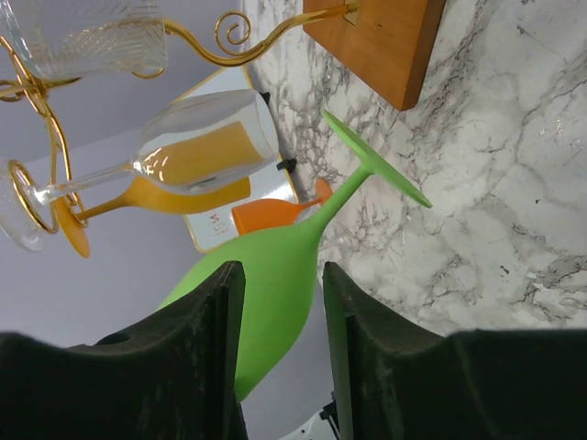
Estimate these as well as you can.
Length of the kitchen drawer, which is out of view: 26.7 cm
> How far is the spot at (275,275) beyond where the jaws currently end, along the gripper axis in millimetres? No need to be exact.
Looks like 19 mm.
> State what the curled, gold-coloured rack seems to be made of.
Metal
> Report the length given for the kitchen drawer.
The kitchen drawer is 26.7 cm long.
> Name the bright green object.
A green wine glass
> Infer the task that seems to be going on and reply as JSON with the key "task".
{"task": "placing a wine glass on a rack"}
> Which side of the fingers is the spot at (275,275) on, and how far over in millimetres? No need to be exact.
Around 5 mm to the left.
